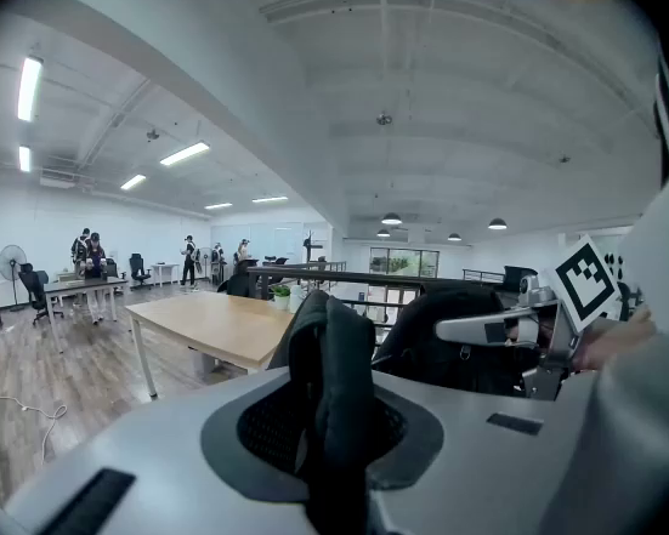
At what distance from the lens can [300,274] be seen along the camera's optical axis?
1.549 m

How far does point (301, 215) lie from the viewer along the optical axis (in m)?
6.368

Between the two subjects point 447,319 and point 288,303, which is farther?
point 288,303

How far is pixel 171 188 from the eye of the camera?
4.764m

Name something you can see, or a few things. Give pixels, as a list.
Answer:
- black shoulder strap [333,383]

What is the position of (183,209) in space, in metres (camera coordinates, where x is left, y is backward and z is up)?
(5.451, -5.344, 2.204)

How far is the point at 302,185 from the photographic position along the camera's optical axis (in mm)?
2574

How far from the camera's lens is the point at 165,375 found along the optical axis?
117.4 cm

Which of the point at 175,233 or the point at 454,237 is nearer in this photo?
the point at 175,233

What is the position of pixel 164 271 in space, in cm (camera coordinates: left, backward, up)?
(588.6, -490.4, -6.7)

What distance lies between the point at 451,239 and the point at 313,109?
7.087 meters

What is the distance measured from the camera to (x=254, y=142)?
1.427m

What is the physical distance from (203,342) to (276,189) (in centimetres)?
642.8

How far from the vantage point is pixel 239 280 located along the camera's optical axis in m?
1.711

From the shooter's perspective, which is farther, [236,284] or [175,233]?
[175,233]

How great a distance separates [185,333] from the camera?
69.0 cm

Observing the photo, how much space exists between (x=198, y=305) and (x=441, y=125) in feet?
15.516

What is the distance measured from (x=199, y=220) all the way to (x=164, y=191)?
1684 millimetres
